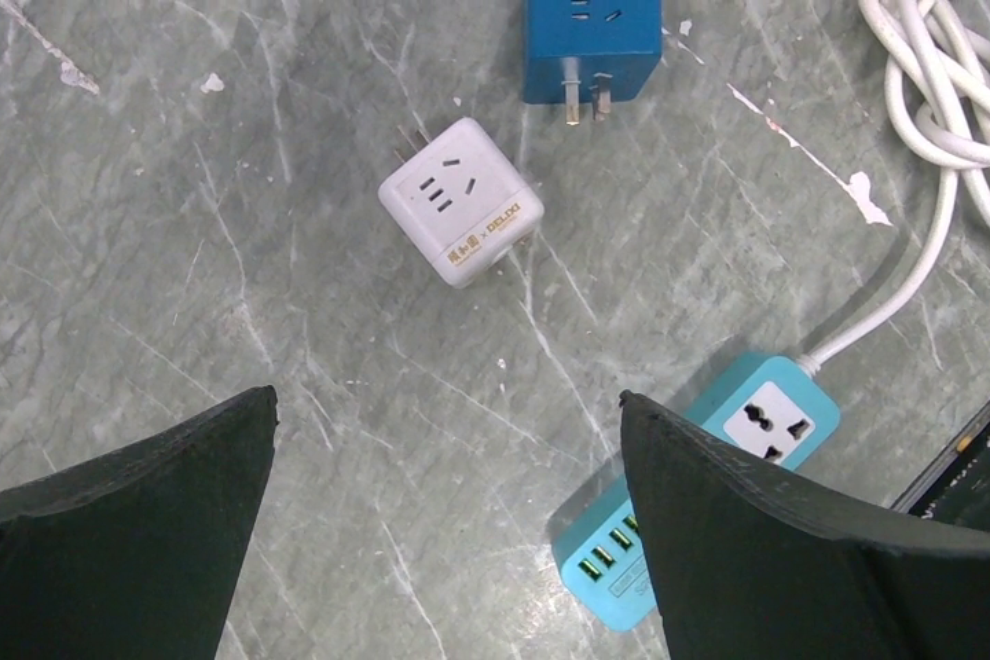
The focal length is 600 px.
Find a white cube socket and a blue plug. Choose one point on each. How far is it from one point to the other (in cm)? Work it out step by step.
White cube socket: pixel (465, 206), depth ≈ 26.6 cm
Blue plug: pixel (590, 37), depth ≈ 26.0 cm
Gap across the image ≈ 9.2 cm
Depth gap = 26.6 - 26.0 = 0.6 cm
Total distance = √(gap across the image² + depth gap²) = √(9.2² + 0.6²) = 9.2 cm
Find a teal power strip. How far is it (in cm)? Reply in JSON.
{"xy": [765, 409], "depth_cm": 29.0}
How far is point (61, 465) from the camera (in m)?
0.336
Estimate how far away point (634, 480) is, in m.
0.134
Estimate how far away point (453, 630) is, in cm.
33.1
